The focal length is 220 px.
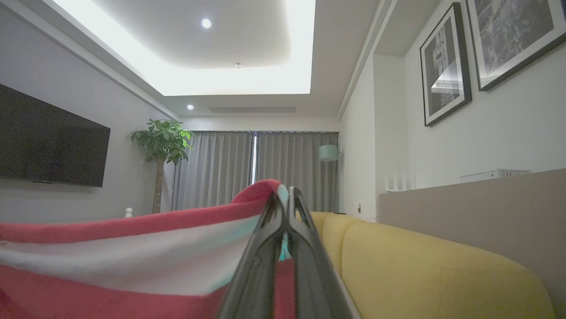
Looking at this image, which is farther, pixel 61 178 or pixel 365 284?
pixel 61 178

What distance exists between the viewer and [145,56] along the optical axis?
2465 mm

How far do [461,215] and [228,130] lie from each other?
3566 mm

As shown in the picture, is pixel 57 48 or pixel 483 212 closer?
pixel 483 212

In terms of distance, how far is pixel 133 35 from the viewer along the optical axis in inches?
84.53

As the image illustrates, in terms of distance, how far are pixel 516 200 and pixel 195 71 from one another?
3.086 m

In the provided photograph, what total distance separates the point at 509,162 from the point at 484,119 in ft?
0.855

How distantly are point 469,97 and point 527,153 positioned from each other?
1.437 feet

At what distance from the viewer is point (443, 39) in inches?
51.17

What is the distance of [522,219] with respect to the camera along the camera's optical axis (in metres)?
0.569

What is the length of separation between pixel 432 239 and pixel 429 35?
4.837ft

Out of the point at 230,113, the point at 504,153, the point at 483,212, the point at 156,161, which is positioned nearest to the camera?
the point at 483,212

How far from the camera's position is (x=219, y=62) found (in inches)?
99.64

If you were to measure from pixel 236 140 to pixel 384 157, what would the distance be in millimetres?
2717

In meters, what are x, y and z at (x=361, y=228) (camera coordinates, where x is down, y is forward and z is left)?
(0.300, 1.274, -0.459)

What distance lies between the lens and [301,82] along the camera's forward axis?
281.7 centimetres

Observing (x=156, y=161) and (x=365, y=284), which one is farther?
(x=156, y=161)

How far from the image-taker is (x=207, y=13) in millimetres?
1888

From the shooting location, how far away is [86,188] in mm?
2275

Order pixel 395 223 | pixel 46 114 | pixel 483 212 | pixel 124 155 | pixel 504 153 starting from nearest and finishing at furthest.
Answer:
pixel 483 212 < pixel 504 153 < pixel 395 223 < pixel 46 114 < pixel 124 155

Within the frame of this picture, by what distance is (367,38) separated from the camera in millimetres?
1969

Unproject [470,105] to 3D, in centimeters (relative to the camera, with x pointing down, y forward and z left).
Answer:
(-38.1, 111.8, -98.8)

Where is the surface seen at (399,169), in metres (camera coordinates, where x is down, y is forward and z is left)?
(-0.065, 1.756, -0.938)
